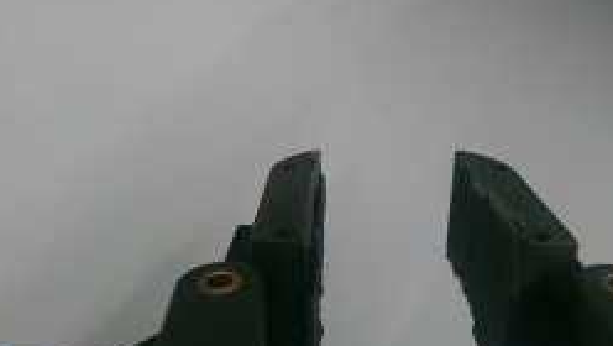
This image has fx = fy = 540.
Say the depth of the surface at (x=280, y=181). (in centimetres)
9.5 centimetres
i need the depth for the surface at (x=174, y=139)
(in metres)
0.211 metres
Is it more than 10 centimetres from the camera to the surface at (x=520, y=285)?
no
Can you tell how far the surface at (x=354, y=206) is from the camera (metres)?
0.206 metres
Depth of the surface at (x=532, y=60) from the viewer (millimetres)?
268 millimetres
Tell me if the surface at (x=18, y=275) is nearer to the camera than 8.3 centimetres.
no
